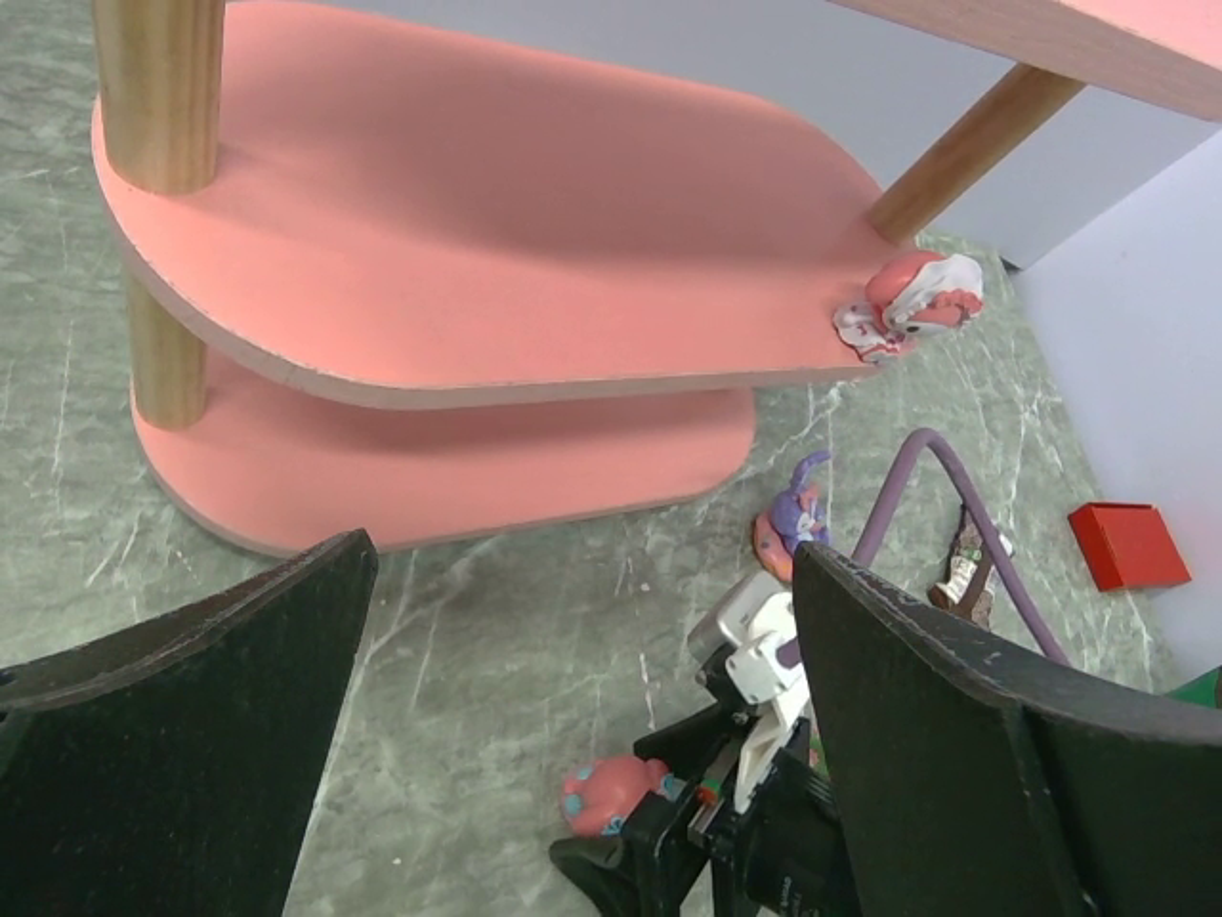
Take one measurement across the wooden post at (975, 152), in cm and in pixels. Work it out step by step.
Actual span ≈ 2.8 cm
Edges: (953, 126), (989, 168)
Span in pixels = √((989 - 953)² + (168 - 126)²) = 55 px
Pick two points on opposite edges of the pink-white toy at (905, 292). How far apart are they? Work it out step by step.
Actual span ≈ 3.7 cm
Edges: (891, 262), (926, 335)
Span in pixels = √((926 - 891)² + (335 - 262)²) = 81 px
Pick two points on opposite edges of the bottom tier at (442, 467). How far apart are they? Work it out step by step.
Actual span ≈ 32.8 cm
Edges: (143, 446), (711, 487)
Span in pixels = √((711 - 143)² + (487 - 446)²) = 569 px
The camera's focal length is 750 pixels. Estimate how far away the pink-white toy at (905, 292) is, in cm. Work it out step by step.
Depth = focal length · actual span / span in pixels = 750 · 3.7 / 81 = 34.3 cm
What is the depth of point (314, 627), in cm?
12.1
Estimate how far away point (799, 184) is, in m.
0.403
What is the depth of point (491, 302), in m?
0.269
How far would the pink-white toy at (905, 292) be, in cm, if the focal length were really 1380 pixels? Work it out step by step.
Depth = focal length · actual span / span in pixels = 1380 · 3.7 / 81 = 63.0 cm
